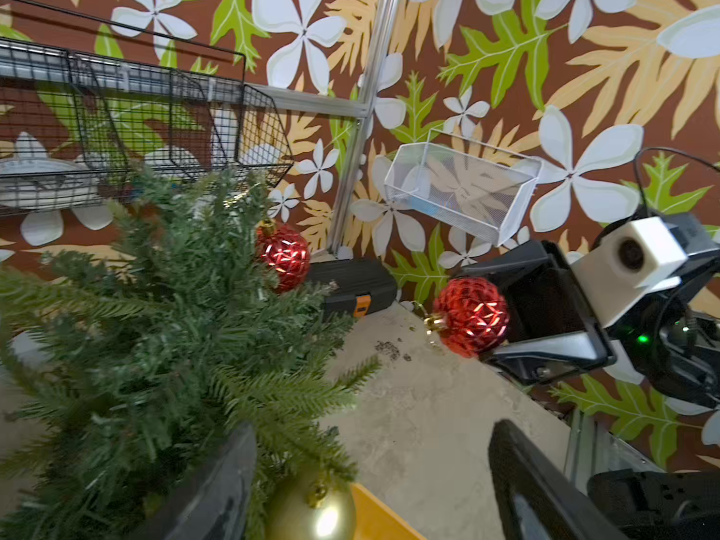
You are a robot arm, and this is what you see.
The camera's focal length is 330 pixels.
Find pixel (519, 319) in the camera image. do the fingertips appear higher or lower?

lower

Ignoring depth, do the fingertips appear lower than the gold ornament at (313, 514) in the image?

no

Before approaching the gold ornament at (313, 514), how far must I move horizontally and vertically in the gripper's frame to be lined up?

left by 3.5cm, down by 11.8cm

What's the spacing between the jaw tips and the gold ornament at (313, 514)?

12.9cm

